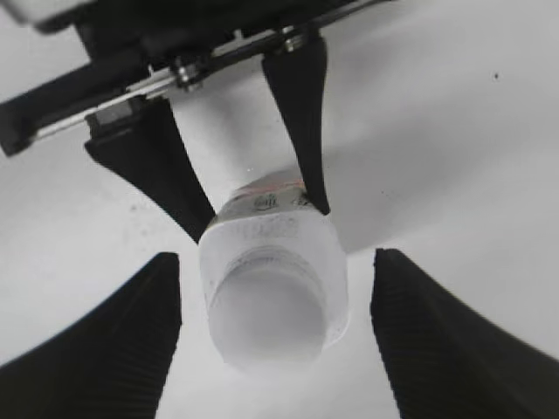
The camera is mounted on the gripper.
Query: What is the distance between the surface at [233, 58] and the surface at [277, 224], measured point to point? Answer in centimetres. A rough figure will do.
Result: 6 cm
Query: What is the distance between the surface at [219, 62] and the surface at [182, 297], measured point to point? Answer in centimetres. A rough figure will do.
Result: 17 cm
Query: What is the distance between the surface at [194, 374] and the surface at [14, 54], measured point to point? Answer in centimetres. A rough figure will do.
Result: 23 cm
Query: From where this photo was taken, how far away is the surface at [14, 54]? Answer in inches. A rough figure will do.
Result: 10 in
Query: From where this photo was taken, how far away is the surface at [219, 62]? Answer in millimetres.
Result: 157 mm
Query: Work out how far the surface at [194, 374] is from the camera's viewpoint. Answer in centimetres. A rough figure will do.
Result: 28 cm
